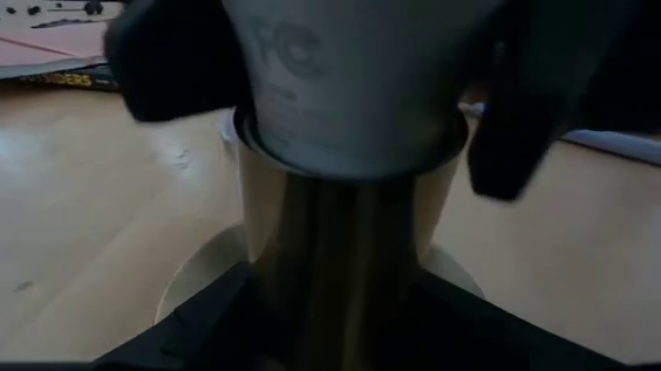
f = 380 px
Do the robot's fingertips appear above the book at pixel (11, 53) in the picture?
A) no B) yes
A)
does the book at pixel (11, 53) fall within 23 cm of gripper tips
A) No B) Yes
A)
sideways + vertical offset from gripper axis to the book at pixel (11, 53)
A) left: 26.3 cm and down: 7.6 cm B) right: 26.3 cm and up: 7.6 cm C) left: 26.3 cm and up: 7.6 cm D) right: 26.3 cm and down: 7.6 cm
C)
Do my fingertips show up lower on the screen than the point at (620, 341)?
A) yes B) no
B)
